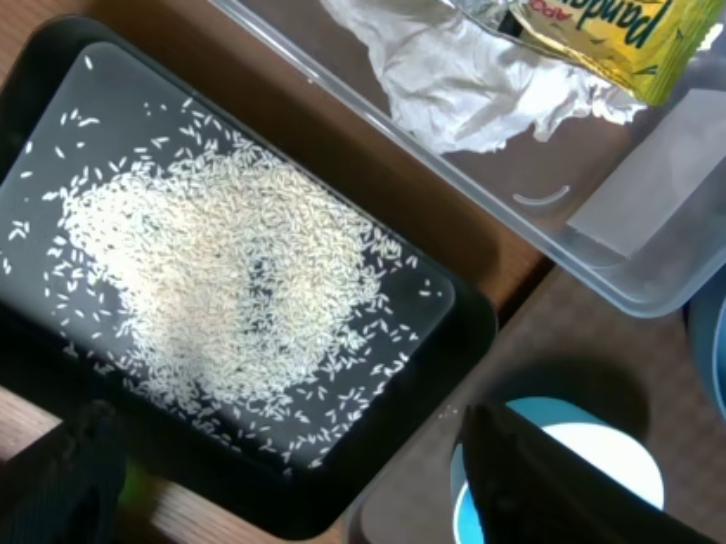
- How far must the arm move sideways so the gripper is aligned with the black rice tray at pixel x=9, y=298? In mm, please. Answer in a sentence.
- I need to move sideways to line up with the black rice tray, and the move is 159 millimeters left.
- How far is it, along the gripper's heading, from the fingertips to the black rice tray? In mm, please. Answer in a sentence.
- To be level with the black rice tray, the gripper must still advance 200 millimeters.
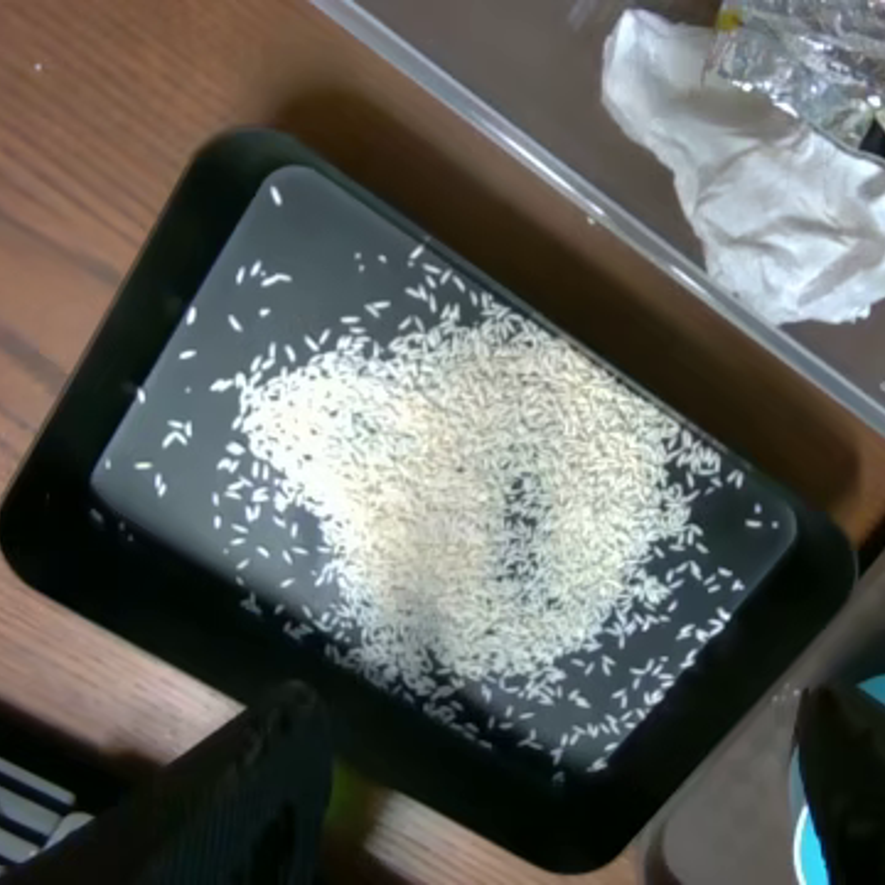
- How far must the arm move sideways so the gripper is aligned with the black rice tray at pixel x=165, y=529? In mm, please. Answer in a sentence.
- I need to move sideways to line up with the black rice tray, and the move is 157 millimeters left.
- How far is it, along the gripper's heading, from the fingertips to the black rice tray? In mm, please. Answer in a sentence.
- To be level with the black rice tray, the gripper must still advance 201 millimeters.
